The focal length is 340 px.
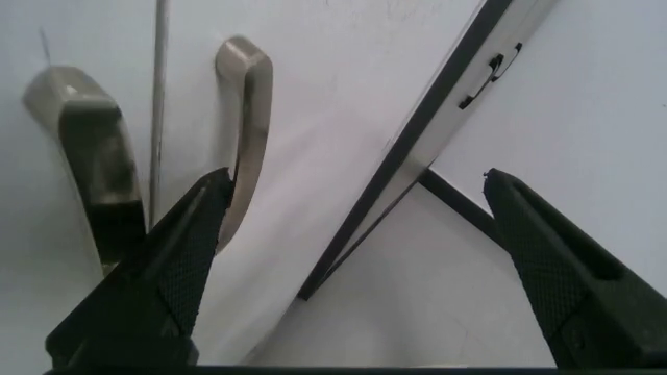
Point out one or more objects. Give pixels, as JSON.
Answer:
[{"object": "cabinet handles", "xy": [248, 94]}]

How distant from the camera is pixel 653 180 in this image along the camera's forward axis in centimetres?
82.7
